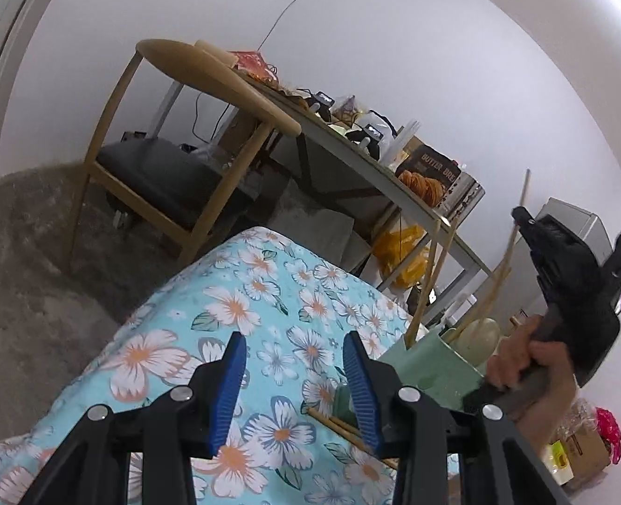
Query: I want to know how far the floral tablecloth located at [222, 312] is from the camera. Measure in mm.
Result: About 271 mm
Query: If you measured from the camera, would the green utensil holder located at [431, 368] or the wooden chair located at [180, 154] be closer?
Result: The green utensil holder
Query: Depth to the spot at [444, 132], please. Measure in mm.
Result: About 1756 mm
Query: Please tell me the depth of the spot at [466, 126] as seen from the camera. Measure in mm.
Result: About 1706 mm
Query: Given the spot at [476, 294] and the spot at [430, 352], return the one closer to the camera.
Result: The spot at [430, 352]
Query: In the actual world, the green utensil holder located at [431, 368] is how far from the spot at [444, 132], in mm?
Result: About 2003 mm
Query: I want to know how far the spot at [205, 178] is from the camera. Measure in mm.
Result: About 760 mm
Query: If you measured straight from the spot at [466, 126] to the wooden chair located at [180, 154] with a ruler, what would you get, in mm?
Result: About 1892 mm
